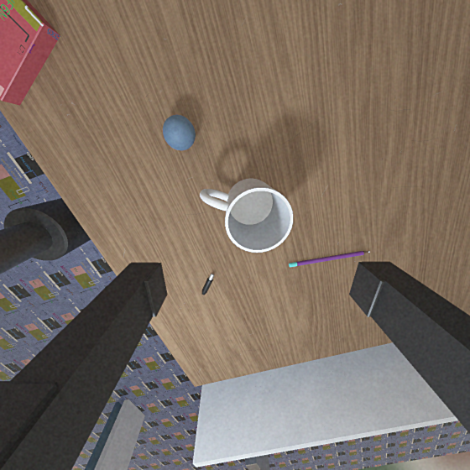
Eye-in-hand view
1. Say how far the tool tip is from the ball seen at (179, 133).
205 mm.
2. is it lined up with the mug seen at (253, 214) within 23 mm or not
No
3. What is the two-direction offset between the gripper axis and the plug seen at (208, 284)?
Adjust 62 mm to the left and 162 mm down.
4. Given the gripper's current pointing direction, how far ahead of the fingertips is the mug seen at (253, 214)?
Still 210 mm.
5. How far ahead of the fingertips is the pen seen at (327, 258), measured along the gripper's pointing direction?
212 mm ahead.
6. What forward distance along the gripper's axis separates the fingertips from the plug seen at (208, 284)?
The plug seen at (208, 284) is 201 mm ahead.
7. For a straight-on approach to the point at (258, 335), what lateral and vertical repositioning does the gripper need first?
Adjust 41 mm to the right and 316 mm down.
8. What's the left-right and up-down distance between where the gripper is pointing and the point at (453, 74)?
265 mm to the right and 152 mm up, roughly.
